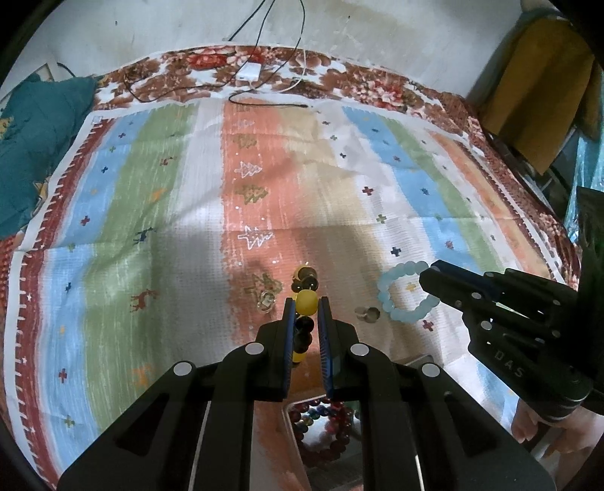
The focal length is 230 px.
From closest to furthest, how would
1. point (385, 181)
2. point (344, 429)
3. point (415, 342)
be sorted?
point (344, 429) < point (415, 342) < point (385, 181)

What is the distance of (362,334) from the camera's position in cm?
24.6

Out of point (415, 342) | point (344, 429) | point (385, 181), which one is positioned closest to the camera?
point (344, 429)

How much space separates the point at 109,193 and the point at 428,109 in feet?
3.517

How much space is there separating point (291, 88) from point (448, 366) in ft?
2.390

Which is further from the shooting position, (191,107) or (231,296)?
(191,107)

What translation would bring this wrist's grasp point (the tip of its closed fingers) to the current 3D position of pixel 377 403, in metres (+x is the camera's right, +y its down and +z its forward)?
(0.020, 0.008, -0.079)

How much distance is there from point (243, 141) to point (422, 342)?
422 mm

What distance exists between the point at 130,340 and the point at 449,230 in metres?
0.518

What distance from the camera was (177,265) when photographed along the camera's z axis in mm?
236

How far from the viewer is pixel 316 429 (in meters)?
0.178

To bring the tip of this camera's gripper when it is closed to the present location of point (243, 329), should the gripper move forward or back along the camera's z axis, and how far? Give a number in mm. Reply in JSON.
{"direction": "forward", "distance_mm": 90}

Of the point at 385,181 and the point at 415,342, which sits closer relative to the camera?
the point at 415,342

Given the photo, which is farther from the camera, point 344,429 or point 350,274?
point 350,274

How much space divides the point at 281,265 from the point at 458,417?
241 mm

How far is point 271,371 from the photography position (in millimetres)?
70

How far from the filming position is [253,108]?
0.444m

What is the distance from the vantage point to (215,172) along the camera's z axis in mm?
325

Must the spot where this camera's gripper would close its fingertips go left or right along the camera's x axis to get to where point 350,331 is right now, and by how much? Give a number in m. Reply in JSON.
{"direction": "right", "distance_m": 0.019}

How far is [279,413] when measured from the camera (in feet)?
0.591

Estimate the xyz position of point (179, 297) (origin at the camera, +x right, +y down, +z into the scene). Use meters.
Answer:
(-0.135, 0.051, 0.219)

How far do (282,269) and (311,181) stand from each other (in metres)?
0.162

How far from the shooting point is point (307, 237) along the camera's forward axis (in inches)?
11.76

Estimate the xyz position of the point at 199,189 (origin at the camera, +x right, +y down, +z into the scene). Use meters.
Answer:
(-0.152, -0.086, 0.300)

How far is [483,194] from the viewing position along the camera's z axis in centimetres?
53.0

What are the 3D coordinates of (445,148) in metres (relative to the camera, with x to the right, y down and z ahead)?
(0.460, -0.333, 0.616)

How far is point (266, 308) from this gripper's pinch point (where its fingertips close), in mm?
120
